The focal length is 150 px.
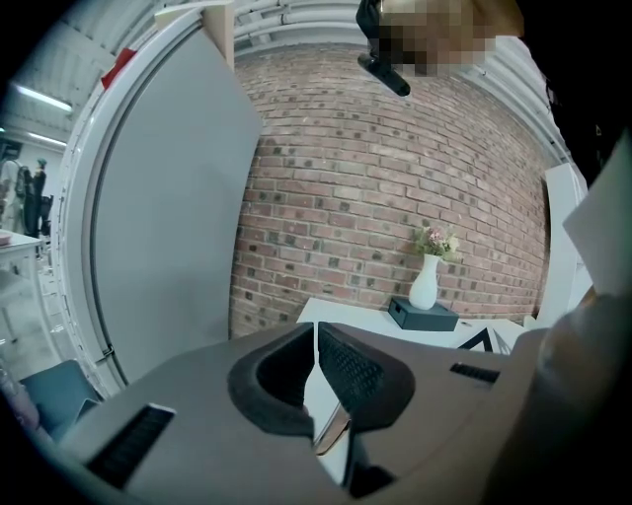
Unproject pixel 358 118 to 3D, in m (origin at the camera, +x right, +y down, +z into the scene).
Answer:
(0.213, -0.650, 0.579)

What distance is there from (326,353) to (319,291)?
0.555 meters

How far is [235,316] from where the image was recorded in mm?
692

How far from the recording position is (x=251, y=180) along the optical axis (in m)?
0.649

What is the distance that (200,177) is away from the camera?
13.76 inches

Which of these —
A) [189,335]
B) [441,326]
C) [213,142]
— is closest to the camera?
[213,142]

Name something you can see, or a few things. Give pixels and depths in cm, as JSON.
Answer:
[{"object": "red brick wall", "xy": [395, 196], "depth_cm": 58.1}]

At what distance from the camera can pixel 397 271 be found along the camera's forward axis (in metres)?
0.594

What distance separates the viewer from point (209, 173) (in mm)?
378

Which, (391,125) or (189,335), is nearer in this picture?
(189,335)

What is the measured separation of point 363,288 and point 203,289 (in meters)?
0.628

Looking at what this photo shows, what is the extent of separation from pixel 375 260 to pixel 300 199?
0.415 meters

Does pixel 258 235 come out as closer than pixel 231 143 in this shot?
No

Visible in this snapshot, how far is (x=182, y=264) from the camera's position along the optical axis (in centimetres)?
34.9

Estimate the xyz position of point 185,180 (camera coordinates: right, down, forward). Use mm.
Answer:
(-349, -188, 301)

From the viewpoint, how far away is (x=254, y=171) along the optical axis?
645mm

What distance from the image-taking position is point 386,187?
0.583 m

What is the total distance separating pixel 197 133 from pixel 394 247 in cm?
79.1
